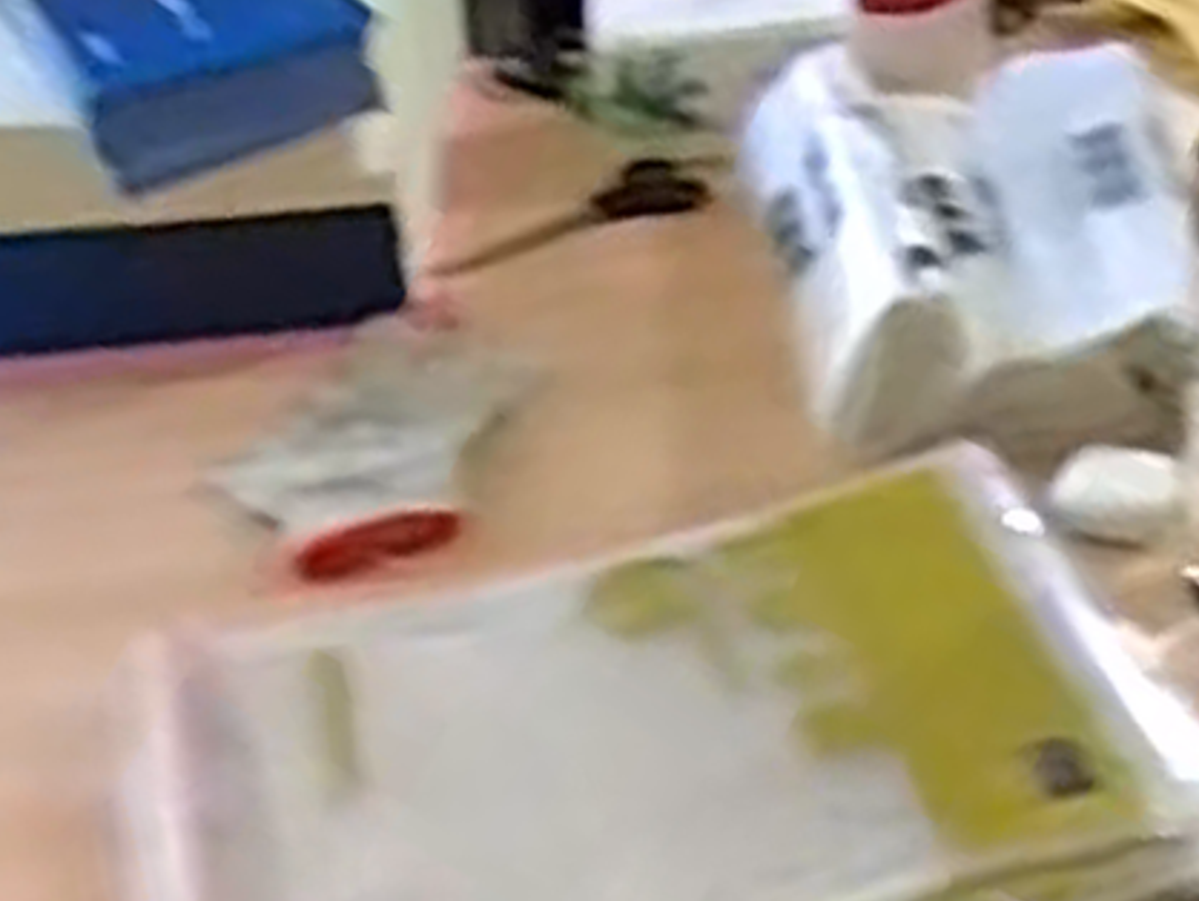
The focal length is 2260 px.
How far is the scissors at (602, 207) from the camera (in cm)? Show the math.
Edges: (432, 269), (713, 192)
Physical span parallel to the image plane ≈ 15.1 cm
Apparent span = sqrt((713 - 432)^2 + (269 - 192)^2) = 291 px
Distance from the camera = focal length * physical span / apparent span = 2260 * 15.1 / 291 = 117.3 cm
